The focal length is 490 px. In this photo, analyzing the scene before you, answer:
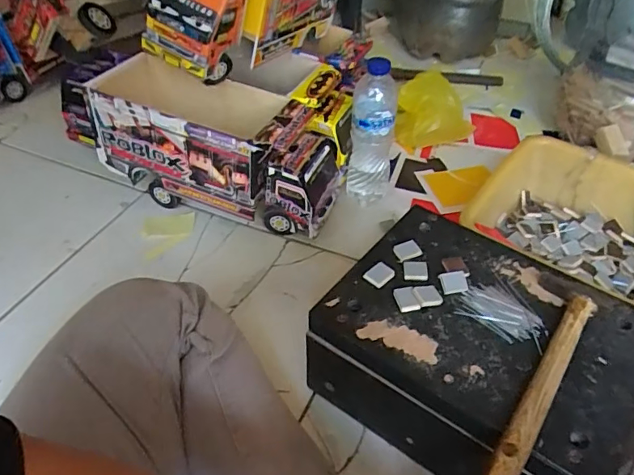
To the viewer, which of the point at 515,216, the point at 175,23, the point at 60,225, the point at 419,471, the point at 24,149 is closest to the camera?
the point at 419,471

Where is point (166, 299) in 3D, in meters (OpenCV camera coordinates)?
(-0.141, 0.058, 0.471)

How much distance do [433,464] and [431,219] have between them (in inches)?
10.30

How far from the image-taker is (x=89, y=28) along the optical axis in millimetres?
701

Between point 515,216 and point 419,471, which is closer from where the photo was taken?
point 419,471

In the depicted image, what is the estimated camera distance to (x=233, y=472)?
1.292 feet

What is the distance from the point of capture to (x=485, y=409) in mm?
406

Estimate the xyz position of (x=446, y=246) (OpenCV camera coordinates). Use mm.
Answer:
(142, 10, 533)

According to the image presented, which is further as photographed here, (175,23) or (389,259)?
(175,23)

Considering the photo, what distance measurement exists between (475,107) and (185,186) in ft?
2.14

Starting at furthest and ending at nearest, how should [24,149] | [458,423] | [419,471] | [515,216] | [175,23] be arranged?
[24,149] > [515,216] > [175,23] > [419,471] > [458,423]

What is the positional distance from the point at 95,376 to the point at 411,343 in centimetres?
26.3

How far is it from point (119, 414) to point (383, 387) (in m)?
0.22

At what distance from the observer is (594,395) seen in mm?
410

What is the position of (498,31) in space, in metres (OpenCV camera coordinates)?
(0.463, -0.524, 1.237)

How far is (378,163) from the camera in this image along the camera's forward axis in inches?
28.90

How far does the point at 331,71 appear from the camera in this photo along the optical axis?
0.76 metres

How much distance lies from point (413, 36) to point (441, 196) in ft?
2.11

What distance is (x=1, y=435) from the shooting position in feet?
0.77

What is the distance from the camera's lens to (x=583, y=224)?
682mm

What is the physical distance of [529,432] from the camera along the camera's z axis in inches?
14.44

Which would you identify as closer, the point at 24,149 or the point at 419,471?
the point at 419,471

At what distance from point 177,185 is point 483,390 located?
493 millimetres
